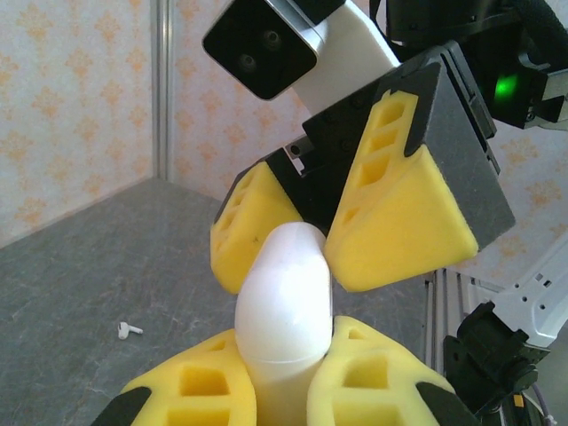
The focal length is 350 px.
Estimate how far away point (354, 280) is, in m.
0.094
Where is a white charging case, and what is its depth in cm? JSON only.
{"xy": [284, 302], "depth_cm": 7.1}
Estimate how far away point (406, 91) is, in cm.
11.3
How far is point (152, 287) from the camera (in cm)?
57.5
